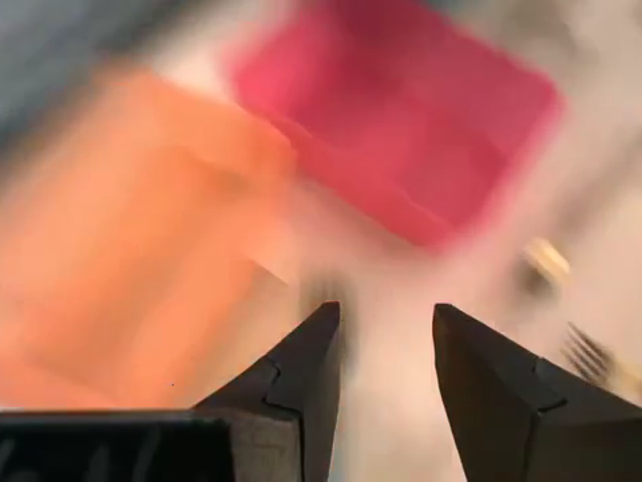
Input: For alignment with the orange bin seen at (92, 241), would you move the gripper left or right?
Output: left
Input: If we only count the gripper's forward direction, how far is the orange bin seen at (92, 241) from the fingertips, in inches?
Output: 6.2 inches
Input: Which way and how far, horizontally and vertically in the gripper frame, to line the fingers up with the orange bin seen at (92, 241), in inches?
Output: left by 6.7 inches, down by 1.4 inches
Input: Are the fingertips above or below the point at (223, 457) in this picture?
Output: above
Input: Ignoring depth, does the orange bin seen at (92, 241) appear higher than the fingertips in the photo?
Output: yes
